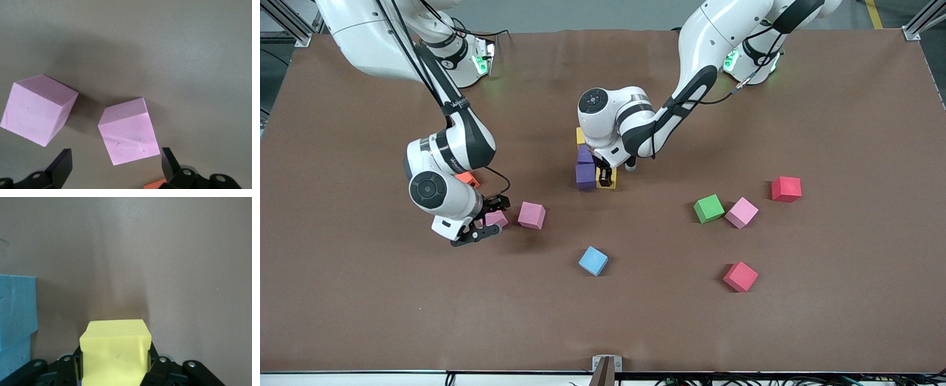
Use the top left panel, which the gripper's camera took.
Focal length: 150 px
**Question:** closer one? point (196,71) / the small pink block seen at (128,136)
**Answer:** Looking at point (196,71) and the small pink block seen at (128,136), what sits nearer the lens is the small pink block seen at (128,136).

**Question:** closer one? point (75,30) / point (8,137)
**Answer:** Looking at point (75,30) and point (8,137), what sits nearer the lens is point (75,30).

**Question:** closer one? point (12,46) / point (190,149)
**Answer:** Looking at point (12,46) and point (190,149), what sits nearer the lens is point (12,46).

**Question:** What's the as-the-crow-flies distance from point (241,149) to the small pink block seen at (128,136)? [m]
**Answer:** The straight-line distance between point (241,149) and the small pink block seen at (128,136) is 0.205m.

